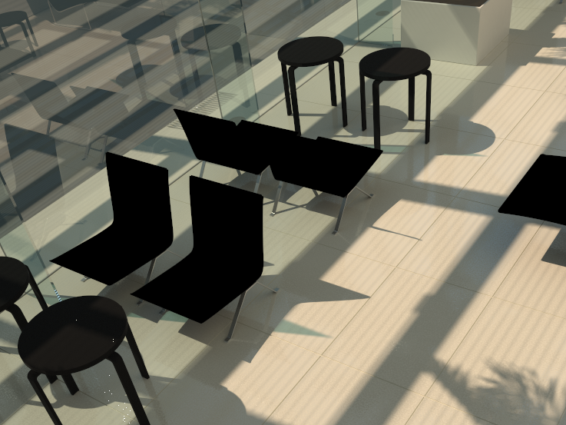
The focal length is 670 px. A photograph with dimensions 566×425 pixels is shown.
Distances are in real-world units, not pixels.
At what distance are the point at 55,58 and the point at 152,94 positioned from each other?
1.10 m

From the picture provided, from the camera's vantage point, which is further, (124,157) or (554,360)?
(124,157)

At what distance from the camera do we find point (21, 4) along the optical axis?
5.35 m

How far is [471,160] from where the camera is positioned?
6.69m

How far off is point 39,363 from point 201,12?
4116 mm

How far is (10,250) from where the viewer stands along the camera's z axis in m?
5.46

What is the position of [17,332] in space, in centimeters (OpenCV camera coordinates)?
(-216, 96, 538)

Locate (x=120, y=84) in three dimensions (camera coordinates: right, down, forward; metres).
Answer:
(-1.42, -1.09, 6.25)

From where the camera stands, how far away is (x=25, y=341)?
409cm

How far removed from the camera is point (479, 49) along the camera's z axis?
837 centimetres

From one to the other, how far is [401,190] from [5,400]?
3862 mm

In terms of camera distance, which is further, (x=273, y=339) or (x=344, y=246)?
(x=344, y=246)

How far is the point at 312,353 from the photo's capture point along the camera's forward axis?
4.77 m

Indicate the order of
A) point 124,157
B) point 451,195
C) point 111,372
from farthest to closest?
point 451,195, point 124,157, point 111,372

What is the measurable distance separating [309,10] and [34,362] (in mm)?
5761

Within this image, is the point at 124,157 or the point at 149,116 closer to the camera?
the point at 124,157

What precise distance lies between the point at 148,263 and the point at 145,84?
1.68 metres

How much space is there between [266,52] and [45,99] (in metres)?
2.93

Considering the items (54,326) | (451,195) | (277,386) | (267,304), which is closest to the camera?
(54,326)

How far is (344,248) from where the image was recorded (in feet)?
18.9

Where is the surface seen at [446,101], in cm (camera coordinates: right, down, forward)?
(180, -118, 777)

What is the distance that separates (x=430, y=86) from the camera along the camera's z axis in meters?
6.77

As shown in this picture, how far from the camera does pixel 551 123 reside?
7.08 metres
